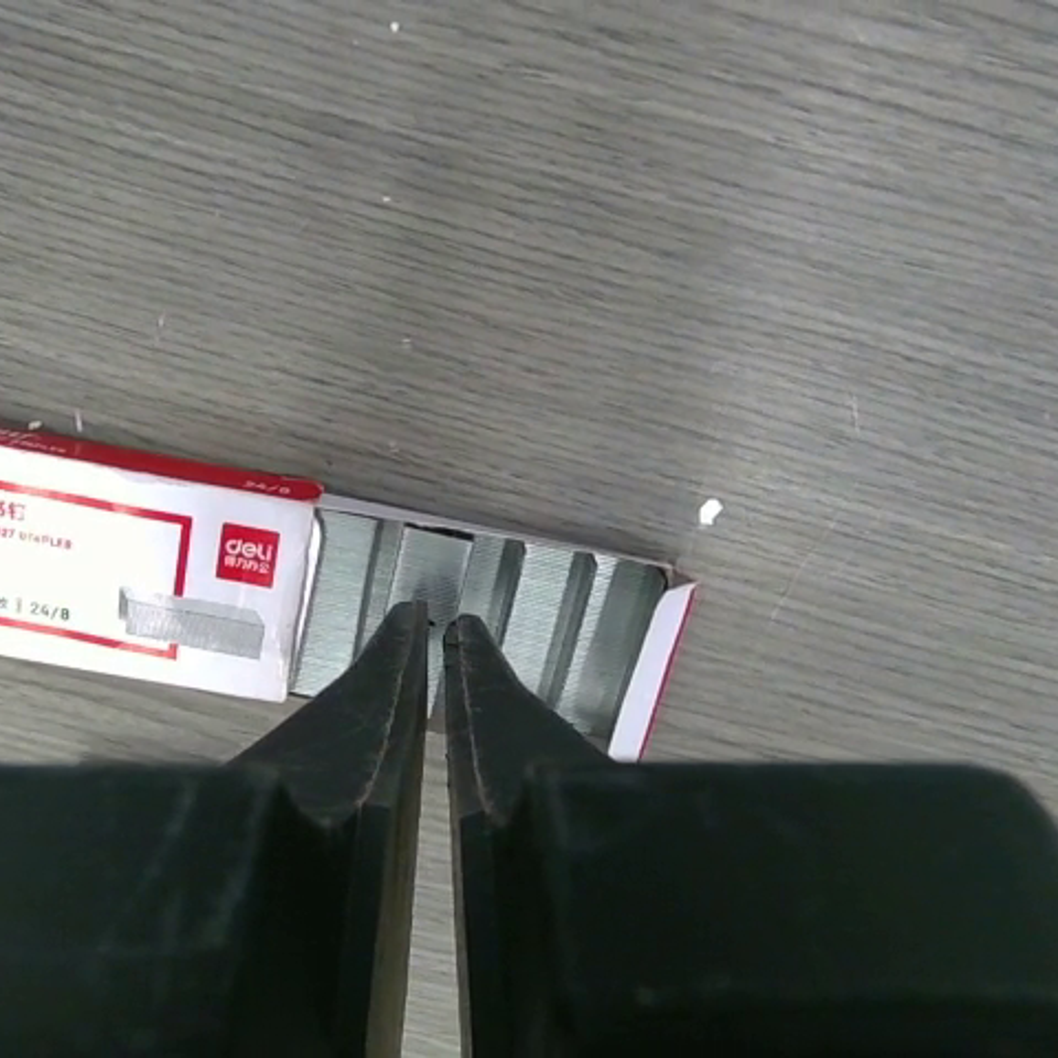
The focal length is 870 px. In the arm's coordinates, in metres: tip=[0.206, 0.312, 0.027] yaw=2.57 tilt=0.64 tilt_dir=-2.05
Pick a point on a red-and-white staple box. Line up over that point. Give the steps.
Red-and-white staple box: at (104, 563)
Going straight down, the gripper lands at: (435, 619)
Error right in the picture: about -0.057 m
Error up in the picture: about 0.011 m
Picture right, in the arm's axes = (cos(yaw), sin(yaw)) = (cos(2.57), sin(2.57)) = (-0.841, 0.541)
Picture up, in the arm's axes = (-sin(yaw), cos(yaw)) = (-0.541, -0.841)
Move = error right * picture right + error up * picture up = -0.057 * (-0.841, 0.541) + 0.011 * (-0.541, -0.841) = (0.042, -0.040) m
Target = tip + move = (0.206, 0.312) + (0.042, -0.040) = (0.248, 0.272) m
Length of the move = sqrt(0.042^2 + (-0.040)^2) = 0.058 m
Lined up before the move (within 0.02 m)? 0.058 >= 0.02, so no
